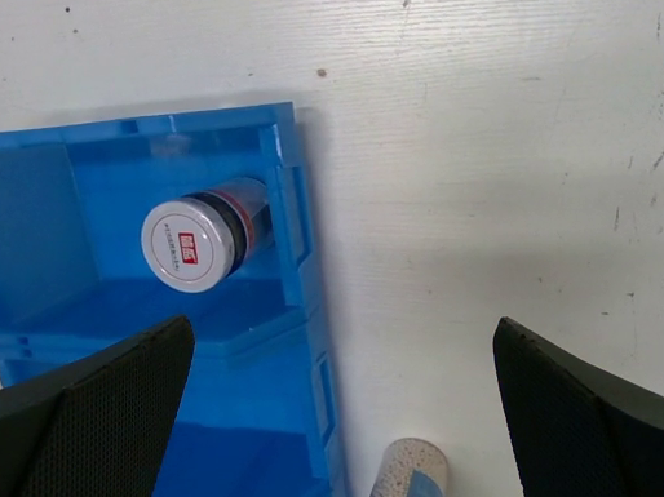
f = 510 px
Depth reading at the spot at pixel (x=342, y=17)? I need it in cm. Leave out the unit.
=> 35.1
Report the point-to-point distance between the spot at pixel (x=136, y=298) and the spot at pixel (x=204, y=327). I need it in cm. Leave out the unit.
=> 10.3
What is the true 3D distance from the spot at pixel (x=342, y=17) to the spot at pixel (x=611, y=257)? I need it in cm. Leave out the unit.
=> 24.9
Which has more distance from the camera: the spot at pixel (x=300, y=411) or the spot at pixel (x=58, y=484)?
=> spot at pixel (x=300, y=411)
